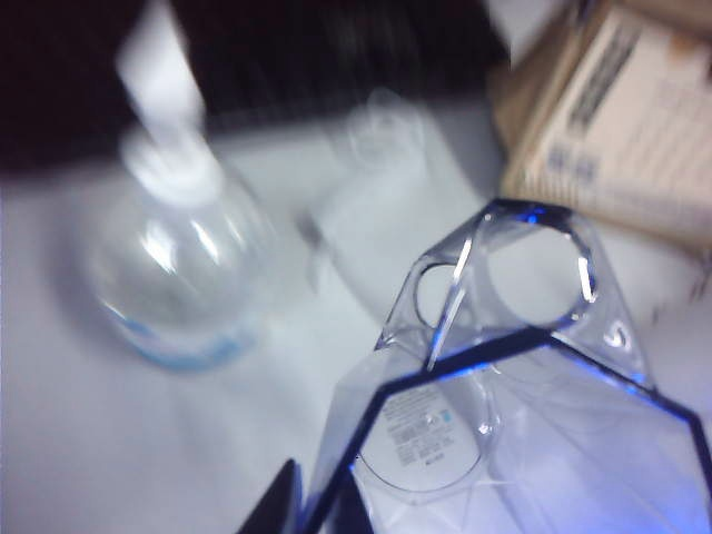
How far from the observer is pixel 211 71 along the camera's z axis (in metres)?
0.32

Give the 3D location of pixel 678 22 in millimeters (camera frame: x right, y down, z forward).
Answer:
(183, -144, 296)

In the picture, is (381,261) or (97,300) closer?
(97,300)

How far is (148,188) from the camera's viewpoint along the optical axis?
181 millimetres

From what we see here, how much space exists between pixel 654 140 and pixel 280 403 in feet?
0.97

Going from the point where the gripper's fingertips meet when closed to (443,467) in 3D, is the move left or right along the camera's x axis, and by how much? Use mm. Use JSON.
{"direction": "right", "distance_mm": 41}

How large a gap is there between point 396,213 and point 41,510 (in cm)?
26.4

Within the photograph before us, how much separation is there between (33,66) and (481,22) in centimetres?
31.8

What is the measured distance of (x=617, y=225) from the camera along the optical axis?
0.39 metres

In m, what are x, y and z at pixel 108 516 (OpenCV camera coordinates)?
(-0.124, 0.120, 0.244)

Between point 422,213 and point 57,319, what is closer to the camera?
point 57,319

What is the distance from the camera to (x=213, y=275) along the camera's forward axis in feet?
0.72

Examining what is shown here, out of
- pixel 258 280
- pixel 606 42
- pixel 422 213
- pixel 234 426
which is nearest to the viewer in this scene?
pixel 258 280

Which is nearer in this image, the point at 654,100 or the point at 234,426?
the point at 234,426

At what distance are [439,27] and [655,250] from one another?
248 millimetres

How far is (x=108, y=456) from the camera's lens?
0.835 feet

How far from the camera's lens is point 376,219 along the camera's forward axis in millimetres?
354

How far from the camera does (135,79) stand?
0.15 meters

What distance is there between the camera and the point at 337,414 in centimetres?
29.0

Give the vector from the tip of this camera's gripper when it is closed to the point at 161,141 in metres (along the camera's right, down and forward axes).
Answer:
(-0.062, -0.082, 0.082)

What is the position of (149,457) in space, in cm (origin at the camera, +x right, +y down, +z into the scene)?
(-11.0, 9.7, 25.9)

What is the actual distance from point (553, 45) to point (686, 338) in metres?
0.20

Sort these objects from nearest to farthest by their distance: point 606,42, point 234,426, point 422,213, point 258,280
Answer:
point 258,280, point 234,426, point 606,42, point 422,213

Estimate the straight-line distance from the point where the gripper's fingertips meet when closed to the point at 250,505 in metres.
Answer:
0.19

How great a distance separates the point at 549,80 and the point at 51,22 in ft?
1.01

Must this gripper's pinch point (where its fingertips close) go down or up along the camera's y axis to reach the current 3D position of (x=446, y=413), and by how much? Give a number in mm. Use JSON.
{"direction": "down", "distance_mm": 23}

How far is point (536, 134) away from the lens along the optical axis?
0.34m
